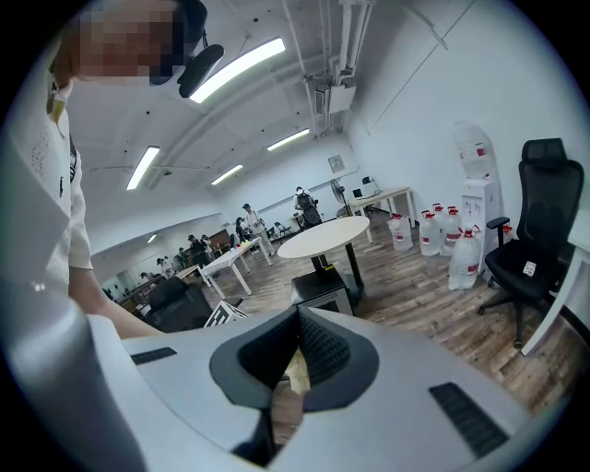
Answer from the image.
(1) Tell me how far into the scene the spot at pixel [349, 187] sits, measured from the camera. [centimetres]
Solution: 536.1 centimetres
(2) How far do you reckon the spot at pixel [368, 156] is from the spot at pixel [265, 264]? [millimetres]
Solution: 4556 millimetres
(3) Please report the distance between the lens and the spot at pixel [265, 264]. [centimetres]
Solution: 401.7 centimetres
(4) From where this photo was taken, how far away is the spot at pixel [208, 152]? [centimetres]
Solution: 349.5 centimetres
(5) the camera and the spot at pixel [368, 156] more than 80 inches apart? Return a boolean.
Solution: true
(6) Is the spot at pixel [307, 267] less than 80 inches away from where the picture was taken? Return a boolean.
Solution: false
